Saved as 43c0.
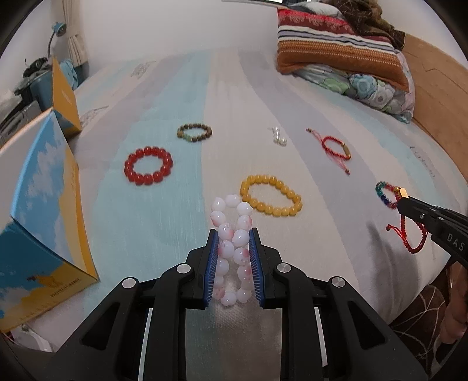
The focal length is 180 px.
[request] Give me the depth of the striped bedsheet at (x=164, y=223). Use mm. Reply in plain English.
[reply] Looks like 183 mm.
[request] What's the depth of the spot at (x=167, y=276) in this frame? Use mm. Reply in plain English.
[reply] It's 69 mm away.
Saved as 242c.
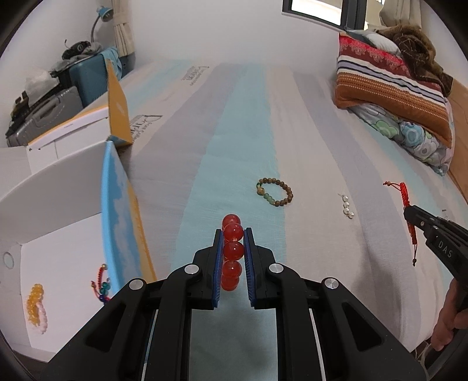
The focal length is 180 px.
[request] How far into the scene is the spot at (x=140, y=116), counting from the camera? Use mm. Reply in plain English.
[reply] Depth: 480 mm.
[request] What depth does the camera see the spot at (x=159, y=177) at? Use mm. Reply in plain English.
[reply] The camera is 303 mm from the spot at (x=159, y=177).
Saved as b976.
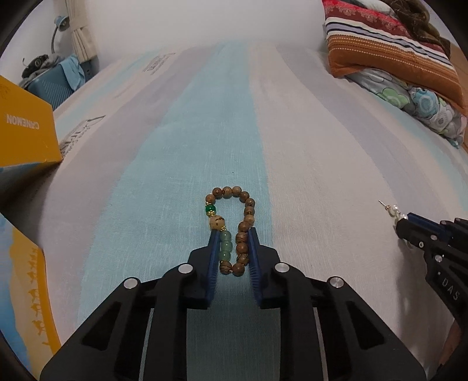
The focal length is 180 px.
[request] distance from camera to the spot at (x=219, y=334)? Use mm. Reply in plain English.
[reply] That's 82 mm.
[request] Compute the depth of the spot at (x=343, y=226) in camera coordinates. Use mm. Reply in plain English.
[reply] I'd say 125 mm.
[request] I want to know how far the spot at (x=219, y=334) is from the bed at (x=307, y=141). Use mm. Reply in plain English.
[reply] I get 215 mm.
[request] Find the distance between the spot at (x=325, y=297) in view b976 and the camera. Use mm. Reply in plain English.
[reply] Around 61 mm.
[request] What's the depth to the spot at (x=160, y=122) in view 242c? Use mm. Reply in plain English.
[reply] 452 mm, roughly.
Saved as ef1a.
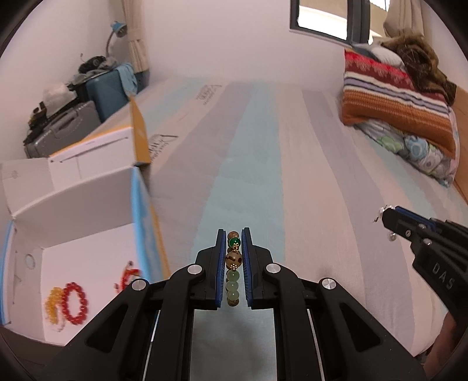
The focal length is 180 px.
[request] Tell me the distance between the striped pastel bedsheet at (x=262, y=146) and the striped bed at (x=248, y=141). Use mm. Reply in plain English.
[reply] About 47 mm.
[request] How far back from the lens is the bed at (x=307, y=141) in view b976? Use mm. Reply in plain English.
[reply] Close to 203 mm.
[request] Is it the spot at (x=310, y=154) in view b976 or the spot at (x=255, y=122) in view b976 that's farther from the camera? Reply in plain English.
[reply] The spot at (x=255, y=122) in view b976 is further away.
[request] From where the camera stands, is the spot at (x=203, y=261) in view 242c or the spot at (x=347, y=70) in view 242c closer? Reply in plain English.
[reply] Should be the spot at (x=203, y=261) in view 242c.
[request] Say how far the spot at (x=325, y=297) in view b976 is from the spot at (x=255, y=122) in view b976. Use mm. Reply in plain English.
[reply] About 223 mm apart.
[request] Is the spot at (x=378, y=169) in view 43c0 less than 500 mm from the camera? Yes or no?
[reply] yes
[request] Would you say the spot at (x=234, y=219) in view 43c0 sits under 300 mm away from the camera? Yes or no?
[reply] yes
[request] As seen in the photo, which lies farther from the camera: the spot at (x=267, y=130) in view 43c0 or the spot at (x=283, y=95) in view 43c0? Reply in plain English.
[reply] The spot at (x=283, y=95) in view 43c0 is farther.
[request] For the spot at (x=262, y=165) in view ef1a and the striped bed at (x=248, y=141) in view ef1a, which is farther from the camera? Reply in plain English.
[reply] The striped bed at (x=248, y=141) in view ef1a, it's more distant.
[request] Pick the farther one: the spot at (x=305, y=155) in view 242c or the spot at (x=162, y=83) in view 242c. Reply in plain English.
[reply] Probably the spot at (x=162, y=83) in view 242c.
